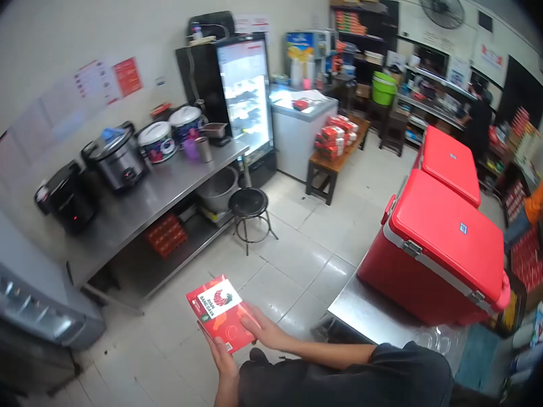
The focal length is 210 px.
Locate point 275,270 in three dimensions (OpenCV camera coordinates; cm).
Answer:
(3.5, 53.5, 159.6)

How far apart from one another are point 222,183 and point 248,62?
100.6 cm

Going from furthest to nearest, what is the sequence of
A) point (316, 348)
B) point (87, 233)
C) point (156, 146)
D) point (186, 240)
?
point (186, 240) > point (156, 146) > point (87, 233) > point (316, 348)

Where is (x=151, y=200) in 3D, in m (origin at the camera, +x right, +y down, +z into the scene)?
(-0.859, -0.020, 1.319)

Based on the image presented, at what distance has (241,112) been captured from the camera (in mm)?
1656

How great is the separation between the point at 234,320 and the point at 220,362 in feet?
0.360

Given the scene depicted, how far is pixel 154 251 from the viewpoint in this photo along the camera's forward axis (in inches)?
58.86

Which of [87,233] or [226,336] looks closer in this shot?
[226,336]

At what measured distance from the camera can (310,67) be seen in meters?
1.972

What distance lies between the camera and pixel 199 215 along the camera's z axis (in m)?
1.742

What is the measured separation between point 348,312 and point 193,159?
51.90 inches

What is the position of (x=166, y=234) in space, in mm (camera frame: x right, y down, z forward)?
(-794, 236, 1430)

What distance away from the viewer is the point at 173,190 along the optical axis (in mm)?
1384

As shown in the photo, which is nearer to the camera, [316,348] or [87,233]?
[316,348]

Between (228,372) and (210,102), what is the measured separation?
160.4 cm

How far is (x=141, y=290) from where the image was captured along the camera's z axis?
57.32 inches

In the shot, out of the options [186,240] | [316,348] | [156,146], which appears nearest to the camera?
[316,348]

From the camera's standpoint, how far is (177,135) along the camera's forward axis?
1.344 m

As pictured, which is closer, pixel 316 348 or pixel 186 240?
pixel 316 348

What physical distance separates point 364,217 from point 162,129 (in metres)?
1.890

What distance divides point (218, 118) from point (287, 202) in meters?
0.995

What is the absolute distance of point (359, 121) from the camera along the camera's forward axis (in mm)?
2001

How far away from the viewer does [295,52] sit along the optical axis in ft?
6.237
